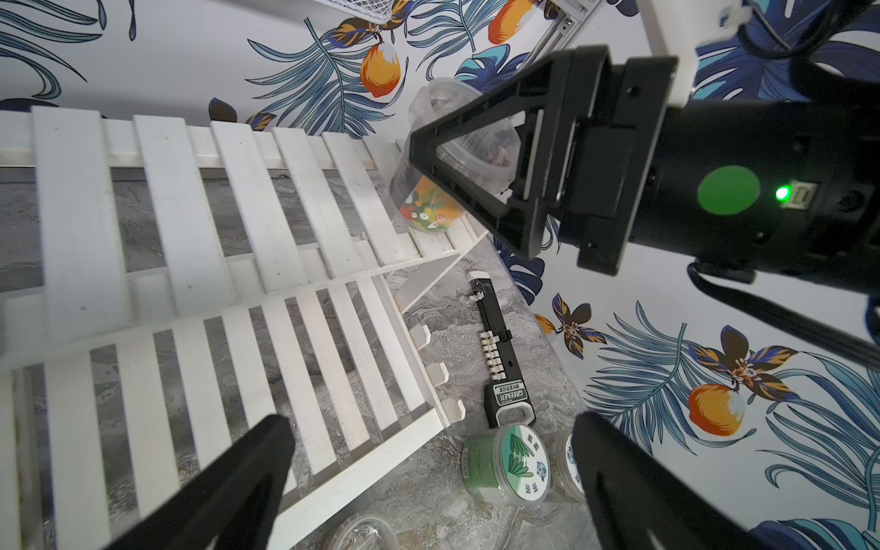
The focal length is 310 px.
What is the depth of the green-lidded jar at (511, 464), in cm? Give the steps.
True span: about 11.4 cm
Endpoints: (461, 464), (548, 464)
Apparent span = 548 - 461 = 87 px
Depth = focal length * true span / apparent span = 310 * 11.4 / 87 = 40.6 cm
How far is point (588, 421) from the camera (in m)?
0.09
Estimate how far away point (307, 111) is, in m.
0.49
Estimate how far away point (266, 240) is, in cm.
14.9
